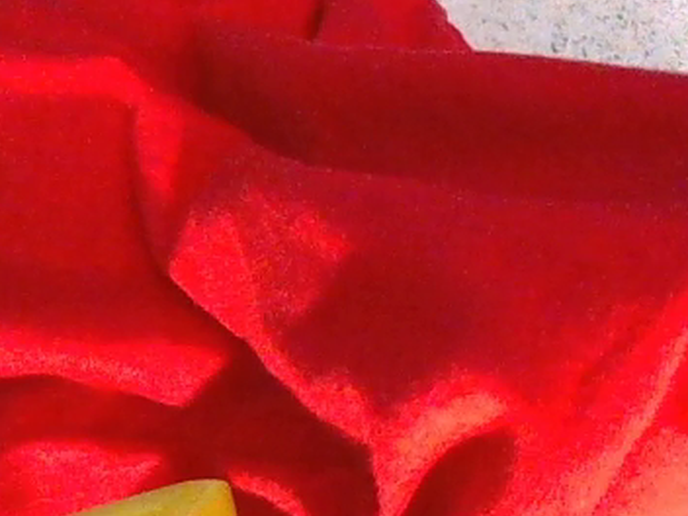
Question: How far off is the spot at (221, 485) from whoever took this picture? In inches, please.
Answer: About 3.6 in

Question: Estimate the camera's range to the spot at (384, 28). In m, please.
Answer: About 0.277 m

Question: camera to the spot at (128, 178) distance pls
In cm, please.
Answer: About 21.3 cm

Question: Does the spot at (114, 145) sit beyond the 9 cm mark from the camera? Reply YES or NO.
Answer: YES

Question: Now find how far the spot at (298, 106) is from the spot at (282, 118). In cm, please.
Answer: About 0.8 cm

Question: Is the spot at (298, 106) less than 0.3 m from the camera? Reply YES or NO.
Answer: YES

